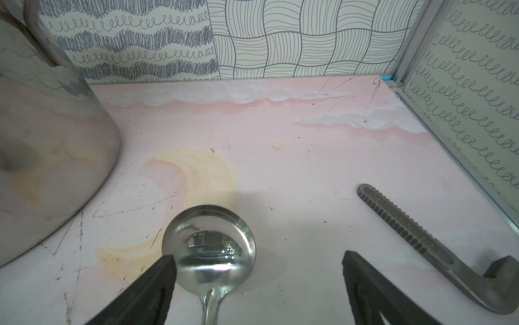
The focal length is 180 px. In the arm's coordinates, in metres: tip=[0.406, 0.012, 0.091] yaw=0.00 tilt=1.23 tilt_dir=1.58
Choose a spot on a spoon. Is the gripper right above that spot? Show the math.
Spoon: at (208, 240)
Where the gripper would land: (260, 293)
Gap right in the picture: about -0.038 m
Gap up in the picture: about 0.023 m
Picture right, in the arm's axes = (cos(yaw), sin(yaw)) = (cos(0.00), sin(0.00)) = (1.000, 0.000)
Picture up, in the arm's axes = (-sin(yaw), cos(yaw)) = (0.000, 1.000)
Move = gap right * picture right + gap up * picture up = -0.038 * (1.000, 0.000) + 0.023 * (0.000, 1.000) = (-0.038, 0.023) m
New position = tip + move = (0.406, 0.012) + (-0.038, 0.023) = (0.368, 0.035) m
Length of the move = sqrt((-0.038)^2 + 0.023^2) = 0.044 m
Lined up (within 0.02 m)? 0.044 >= 0.02, so no
